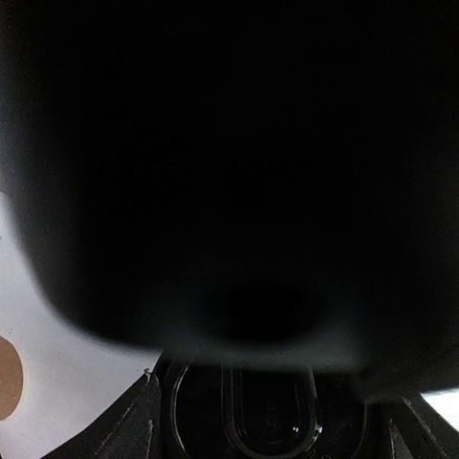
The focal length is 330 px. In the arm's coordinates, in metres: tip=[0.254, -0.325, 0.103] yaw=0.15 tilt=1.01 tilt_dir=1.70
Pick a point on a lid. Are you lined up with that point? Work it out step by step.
Lid: pixel (263, 411)
Spot straight below the gripper: (271, 392)
Error right in the image ≈ -0.003 m
Error up in the image ≈ -0.007 m
Image right, in the arm's axes = (cos(yaw), sin(yaw)) = (cos(0.15), sin(0.15)) = (0.989, 0.149)
Image up, in the arm's axes = (-sin(yaw), cos(yaw)) = (-0.149, 0.989)
Move = error right × image right + error up × image up = -0.003 × (0.989, 0.149) + (-0.007) × (-0.149, 0.989) = (-0.002, -0.007) m
New position = tip + move = (0.254, -0.325) + (-0.002, -0.007) = (0.252, -0.332) m
Length of the move = √((-0.002)² + (-0.007)²) = 0.007 m
Lined up (within 0.02 m)? 0.007 < 0.02, so yes
